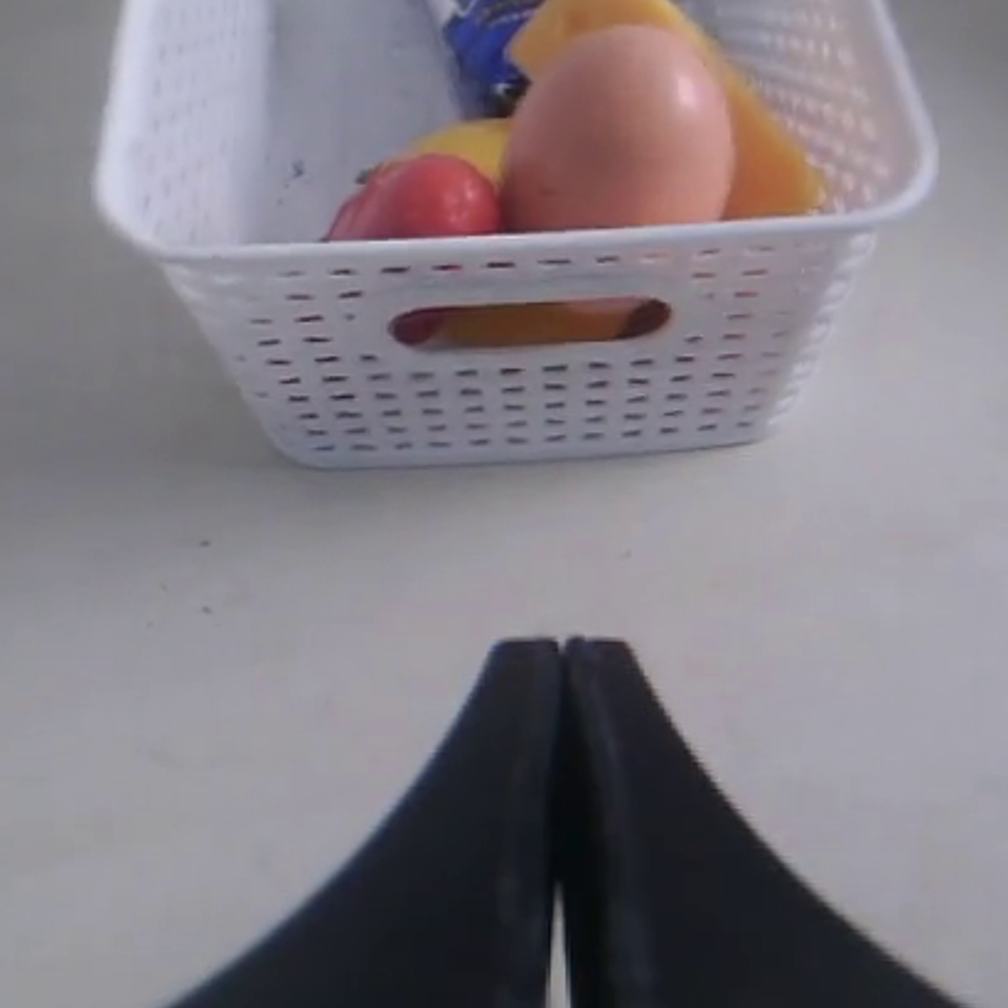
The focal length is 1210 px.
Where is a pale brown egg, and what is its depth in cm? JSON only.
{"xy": [623, 138], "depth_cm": 21.2}
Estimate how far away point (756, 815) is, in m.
0.241
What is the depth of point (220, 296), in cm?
21.6
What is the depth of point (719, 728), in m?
0.250
